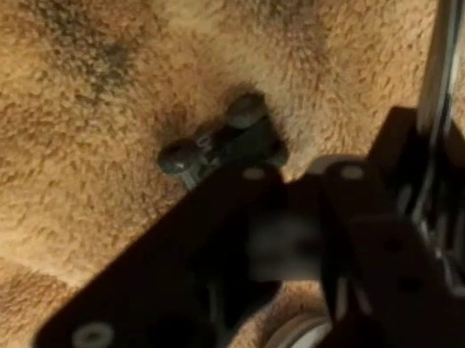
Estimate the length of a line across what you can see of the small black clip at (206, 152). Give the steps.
Physical size ≈ 4.0 cm
Edges: (162, 171), (274, 124)
Size in the image = √((274 − 162)² + (171 − 124)²) = 121 px
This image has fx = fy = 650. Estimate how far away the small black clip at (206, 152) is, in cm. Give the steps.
Depth = focal length × physical size ÷ size in the image = 650 × 4.0 ÷ 121 = 21.5 cm
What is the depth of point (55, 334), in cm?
8.5
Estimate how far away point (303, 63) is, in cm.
21.4
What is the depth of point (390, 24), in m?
0.22
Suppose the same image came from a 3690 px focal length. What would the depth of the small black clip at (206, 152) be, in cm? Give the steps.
Depth = focal length × physical size ÷ size in the image = 3690 × 4.0 ÷ 121 = 122.0 cm
